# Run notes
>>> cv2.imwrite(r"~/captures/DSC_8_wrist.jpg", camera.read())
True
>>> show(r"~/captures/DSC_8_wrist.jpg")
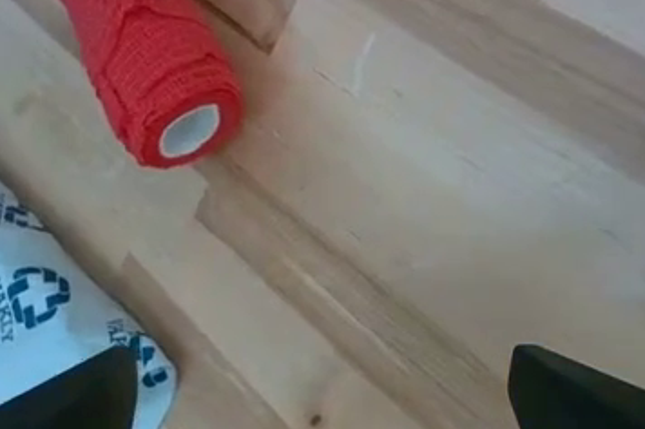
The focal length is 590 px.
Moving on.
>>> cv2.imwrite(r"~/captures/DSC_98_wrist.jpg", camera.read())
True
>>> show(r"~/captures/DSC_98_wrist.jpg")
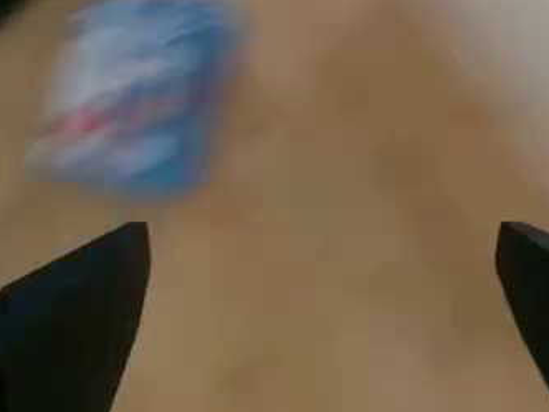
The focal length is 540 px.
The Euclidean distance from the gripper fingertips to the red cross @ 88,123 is fifteen inches.
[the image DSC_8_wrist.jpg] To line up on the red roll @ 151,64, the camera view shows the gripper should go up.
